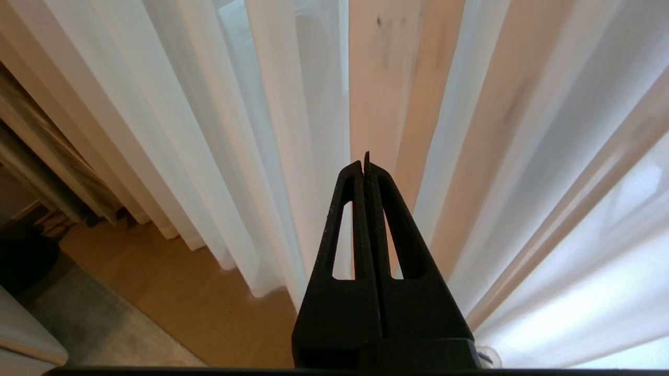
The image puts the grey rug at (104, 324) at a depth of 48.8in.
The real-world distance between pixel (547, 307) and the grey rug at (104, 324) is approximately 55.9in.
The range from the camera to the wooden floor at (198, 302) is 49.9in.
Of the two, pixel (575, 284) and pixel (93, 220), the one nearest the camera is pixel (575, 284).
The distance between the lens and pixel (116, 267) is 54.6in.
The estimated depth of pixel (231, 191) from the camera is 35.8in.
